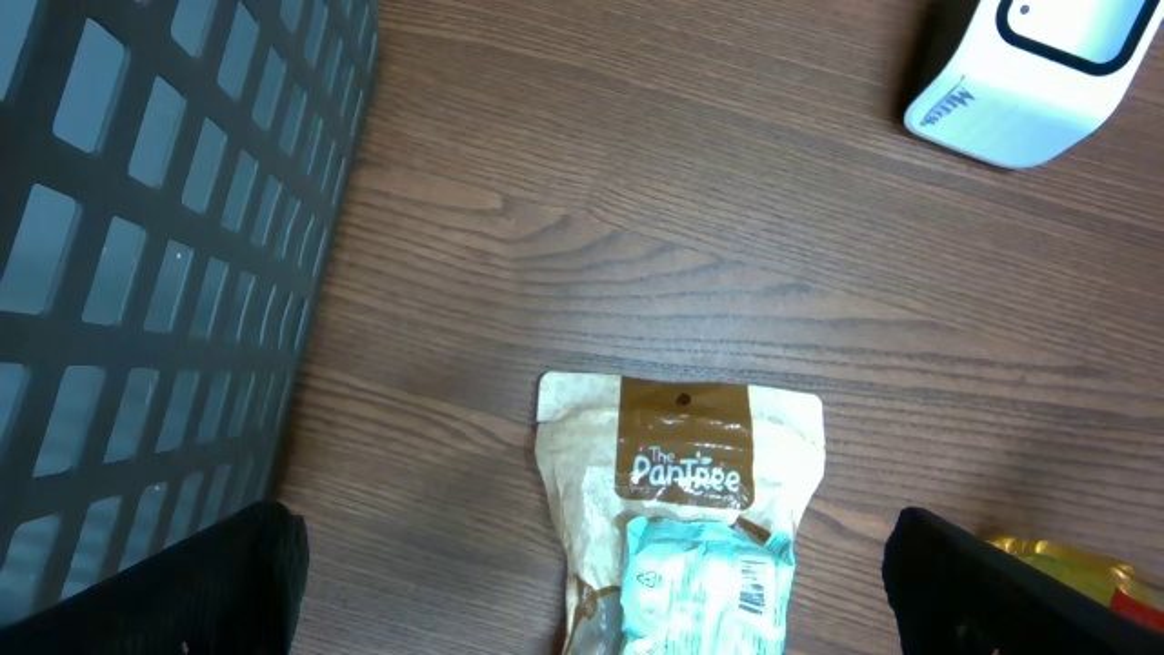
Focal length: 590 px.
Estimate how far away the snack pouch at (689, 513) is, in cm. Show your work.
Actual span: about 13.0 cm
Endpoints: (551, 513), (801, 513)
Span in the image = 801 - 551 = 250 px
Distance from the camera = focal length * actual span / span in the image = 590 * 13.0 / 250 = 30.7 cm
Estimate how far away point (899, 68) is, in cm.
36.6
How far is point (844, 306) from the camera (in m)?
0.348
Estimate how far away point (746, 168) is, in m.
0.354
